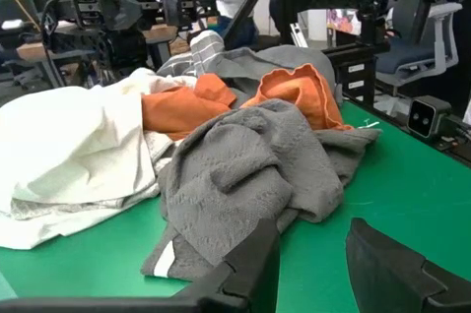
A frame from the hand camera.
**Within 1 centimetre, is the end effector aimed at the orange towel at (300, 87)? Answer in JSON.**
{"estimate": false}

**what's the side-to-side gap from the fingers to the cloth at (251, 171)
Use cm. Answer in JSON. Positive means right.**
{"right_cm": -4.0}

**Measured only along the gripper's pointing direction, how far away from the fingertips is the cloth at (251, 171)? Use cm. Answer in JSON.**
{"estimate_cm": 19.7}

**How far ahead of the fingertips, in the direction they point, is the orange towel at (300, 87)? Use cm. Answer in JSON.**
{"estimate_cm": 35.3}

